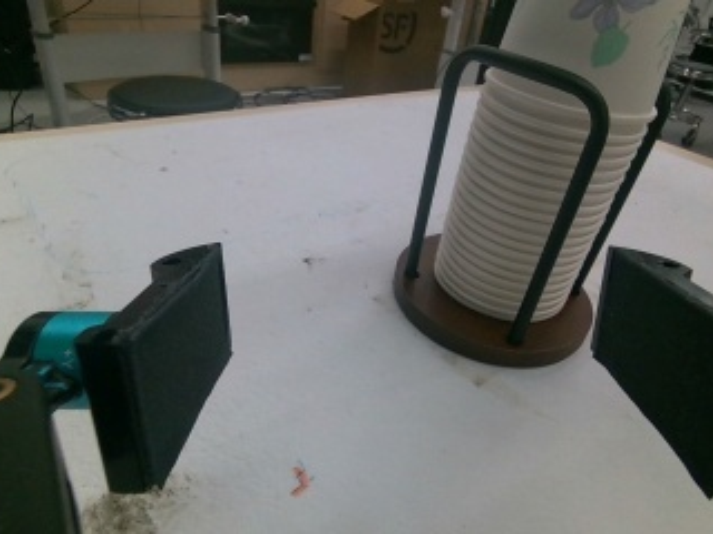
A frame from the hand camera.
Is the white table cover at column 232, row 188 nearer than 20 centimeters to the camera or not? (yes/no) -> no
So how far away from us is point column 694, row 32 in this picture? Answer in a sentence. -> The range from the camera to point column 694, row 32 is 356.6 centimeters.
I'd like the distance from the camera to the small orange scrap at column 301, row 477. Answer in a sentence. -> In this image, the depth of the small orange scrap at column 301, row 477 is roughly 17.2 centimeters.
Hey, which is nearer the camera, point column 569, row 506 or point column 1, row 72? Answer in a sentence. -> Comparing how far point column 569, row 506 and point column 1, row 72 are from the camera, the nearer is point column 569, row 506.
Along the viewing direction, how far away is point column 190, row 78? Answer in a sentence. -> The z-distance from the camera to point column 190, row 78 is 129.4 centimeters.
